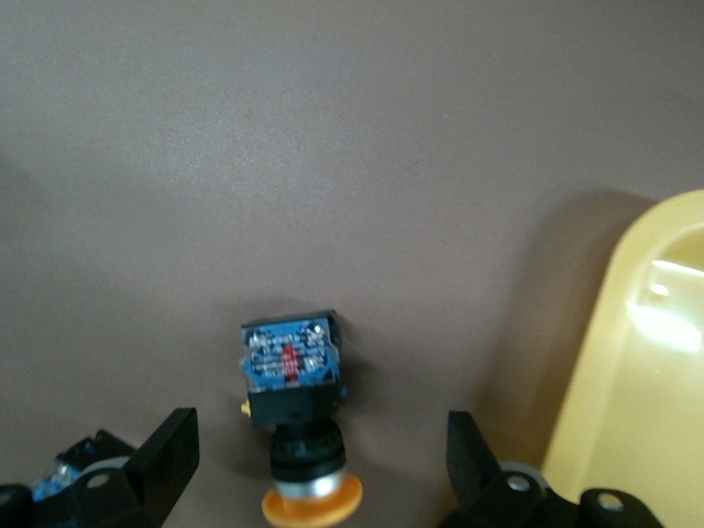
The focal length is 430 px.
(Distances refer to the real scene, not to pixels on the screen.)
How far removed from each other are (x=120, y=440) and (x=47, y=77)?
0.534ft

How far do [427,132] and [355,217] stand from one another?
48 millimetres

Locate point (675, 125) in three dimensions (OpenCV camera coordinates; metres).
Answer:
(0.138, -0.060, 0.181)

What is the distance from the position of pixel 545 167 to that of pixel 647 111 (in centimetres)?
5.0

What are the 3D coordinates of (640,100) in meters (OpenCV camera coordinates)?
(0.123, -0.071, 0.181)

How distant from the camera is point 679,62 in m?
0.181

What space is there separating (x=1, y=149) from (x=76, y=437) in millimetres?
132

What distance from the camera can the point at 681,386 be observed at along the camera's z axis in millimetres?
180

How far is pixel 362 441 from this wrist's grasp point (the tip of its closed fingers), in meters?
0.031

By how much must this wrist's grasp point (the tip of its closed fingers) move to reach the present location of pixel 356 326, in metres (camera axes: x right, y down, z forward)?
(0.012, -0.034, 0.021)

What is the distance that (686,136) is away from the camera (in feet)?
0.592

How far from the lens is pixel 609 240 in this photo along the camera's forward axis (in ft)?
0.592

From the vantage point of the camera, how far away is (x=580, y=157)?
18.1 centimetres

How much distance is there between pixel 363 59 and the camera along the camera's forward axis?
184 millimetres

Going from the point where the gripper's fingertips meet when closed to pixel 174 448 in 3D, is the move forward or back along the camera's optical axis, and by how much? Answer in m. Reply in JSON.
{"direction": "back", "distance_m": 0.034}

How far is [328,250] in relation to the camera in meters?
0.185

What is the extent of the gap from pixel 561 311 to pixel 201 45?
19.4 centimetres

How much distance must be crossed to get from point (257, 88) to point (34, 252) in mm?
122

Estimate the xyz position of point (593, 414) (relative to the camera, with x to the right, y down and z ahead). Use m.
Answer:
(0.086, 0.054, 0.152)

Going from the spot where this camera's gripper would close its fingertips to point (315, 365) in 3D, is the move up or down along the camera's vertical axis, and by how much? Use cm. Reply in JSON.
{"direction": "up", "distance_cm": 2.2}

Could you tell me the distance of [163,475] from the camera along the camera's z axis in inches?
4.81

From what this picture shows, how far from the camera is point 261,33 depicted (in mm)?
185
